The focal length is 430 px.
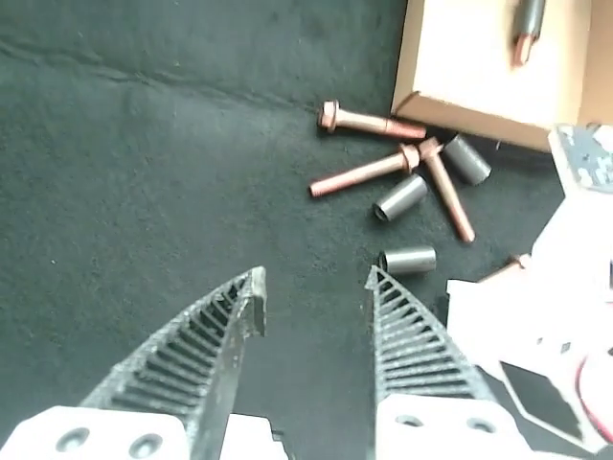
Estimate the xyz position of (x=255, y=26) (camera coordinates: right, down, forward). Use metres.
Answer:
(-0.027, -0.127, 0.282)

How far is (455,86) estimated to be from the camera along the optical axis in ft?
0.918

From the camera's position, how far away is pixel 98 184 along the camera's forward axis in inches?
10.31

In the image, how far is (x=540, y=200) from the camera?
29.9 cm

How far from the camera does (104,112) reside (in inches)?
10.44

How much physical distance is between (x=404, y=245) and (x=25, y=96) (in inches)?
9.85

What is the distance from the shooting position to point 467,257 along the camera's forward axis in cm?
29.1

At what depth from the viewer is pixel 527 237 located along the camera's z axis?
297 millimetres

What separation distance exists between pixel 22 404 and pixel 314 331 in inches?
6.85

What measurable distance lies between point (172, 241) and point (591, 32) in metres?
0.315

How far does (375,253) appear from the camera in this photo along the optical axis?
11.13 inches

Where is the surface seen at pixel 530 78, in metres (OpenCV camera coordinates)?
(0.154, -0.097, 0.290)

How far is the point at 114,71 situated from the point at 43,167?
7.1 centimetres

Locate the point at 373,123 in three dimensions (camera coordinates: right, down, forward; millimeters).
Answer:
(48, -64, 278)

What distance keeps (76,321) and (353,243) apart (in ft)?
0.569

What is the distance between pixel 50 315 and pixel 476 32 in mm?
317

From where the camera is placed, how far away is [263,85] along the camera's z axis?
0.280m

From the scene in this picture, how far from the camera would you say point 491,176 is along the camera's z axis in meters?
0.296
